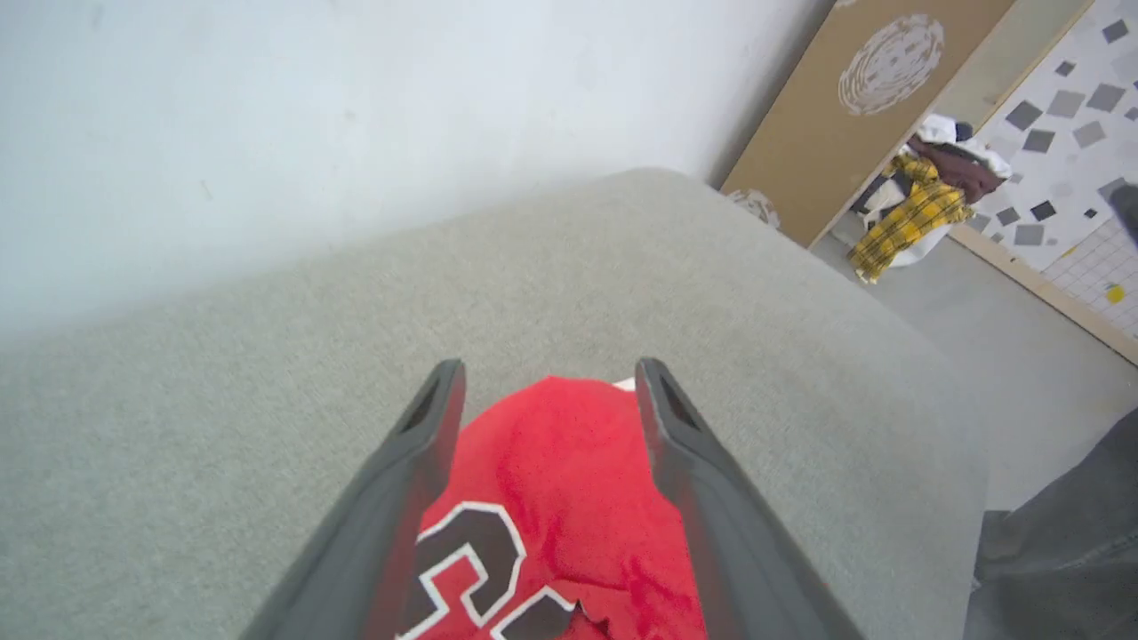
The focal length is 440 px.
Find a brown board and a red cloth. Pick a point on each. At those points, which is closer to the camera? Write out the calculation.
Brown board: at (845, 106), depth: about 80.5 cm
Red cloth: at (555, 481), depth: about 18.1 cm
Depths: 18.1 < 80.5
Answer: red cloth
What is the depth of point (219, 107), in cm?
31.4
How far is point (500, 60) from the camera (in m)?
0.458
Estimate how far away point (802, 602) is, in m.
0.052
